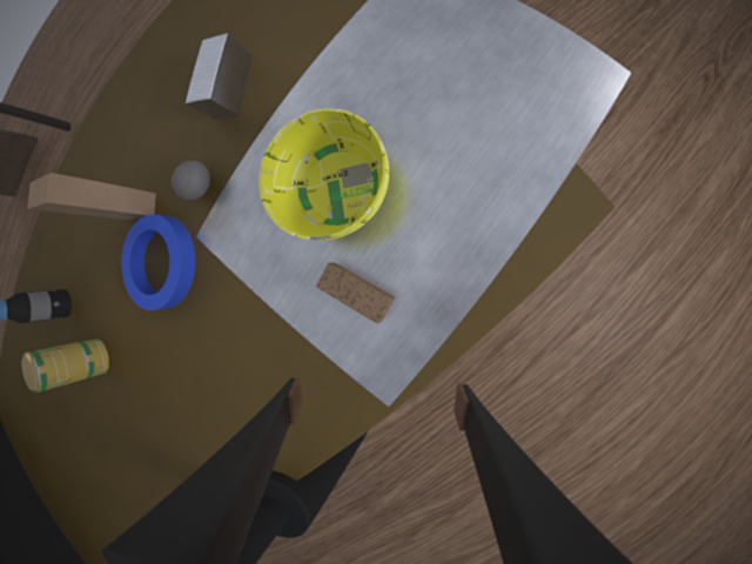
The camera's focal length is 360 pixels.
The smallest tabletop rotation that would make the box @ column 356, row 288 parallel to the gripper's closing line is 27 degrees.
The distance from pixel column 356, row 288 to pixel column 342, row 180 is 10.1 cm.
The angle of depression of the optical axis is 77 degrees.
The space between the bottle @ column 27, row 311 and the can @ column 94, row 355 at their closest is 8.5 cm.
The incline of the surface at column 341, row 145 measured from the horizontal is 50 degrees.
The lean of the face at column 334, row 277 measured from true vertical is 90 degrees.
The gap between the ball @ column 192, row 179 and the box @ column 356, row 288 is 16.4 cm.
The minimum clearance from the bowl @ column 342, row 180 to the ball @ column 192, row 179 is 9.3 cm.
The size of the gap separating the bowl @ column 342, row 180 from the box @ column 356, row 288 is 2.3 cm.
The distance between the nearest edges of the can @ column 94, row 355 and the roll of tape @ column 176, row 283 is 12.7 cm.
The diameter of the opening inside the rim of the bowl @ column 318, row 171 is 10.5 cm.
